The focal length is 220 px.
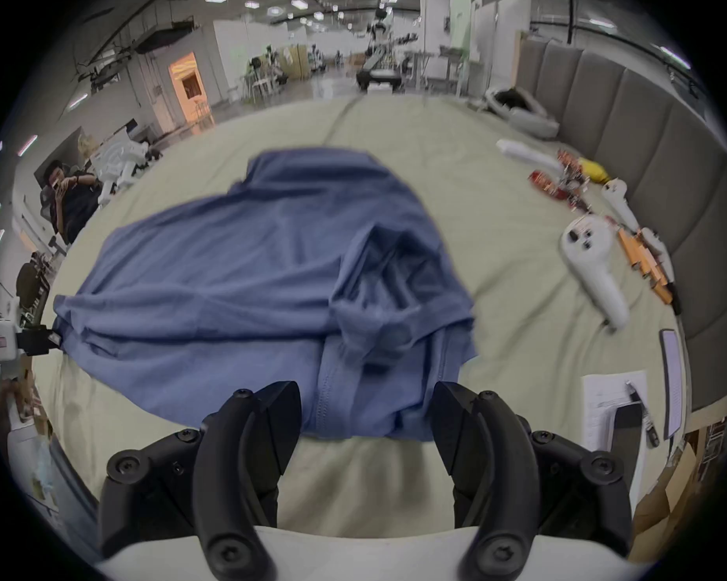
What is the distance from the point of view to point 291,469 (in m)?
0.11

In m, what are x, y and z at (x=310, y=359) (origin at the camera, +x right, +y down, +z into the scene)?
(-0.045, 0.059, 0.183)

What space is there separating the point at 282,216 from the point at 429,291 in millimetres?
165

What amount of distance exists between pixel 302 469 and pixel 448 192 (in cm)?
29.5

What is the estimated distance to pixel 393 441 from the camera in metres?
0.13

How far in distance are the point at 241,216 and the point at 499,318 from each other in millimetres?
280

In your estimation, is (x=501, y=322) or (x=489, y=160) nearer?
(x=501, y=322)

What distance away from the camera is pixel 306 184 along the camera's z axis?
9.01 inches

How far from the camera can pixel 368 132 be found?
13.57 inches

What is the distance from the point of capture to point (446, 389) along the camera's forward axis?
0.388 ft

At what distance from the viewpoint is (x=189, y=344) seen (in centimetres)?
19.3

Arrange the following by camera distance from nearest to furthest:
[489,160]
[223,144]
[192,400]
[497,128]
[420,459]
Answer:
[420,459], [192,400], [489,160], [497,128], [223,144]

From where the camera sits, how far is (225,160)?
347 millimetres

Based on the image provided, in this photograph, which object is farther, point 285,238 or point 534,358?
point 285,238

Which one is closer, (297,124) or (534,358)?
(534,358)

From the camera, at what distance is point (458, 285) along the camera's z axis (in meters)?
0.19

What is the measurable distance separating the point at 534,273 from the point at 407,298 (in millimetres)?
128

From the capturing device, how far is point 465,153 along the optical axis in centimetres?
29.3

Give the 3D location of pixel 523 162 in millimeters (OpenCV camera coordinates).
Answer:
(283, -228, 287)

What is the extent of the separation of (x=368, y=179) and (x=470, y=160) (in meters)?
0.18

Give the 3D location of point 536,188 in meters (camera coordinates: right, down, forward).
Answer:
(0.257, -0.153, 0.245)

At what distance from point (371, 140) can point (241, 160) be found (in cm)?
24.3

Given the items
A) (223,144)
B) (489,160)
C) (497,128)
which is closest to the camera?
(489,160)
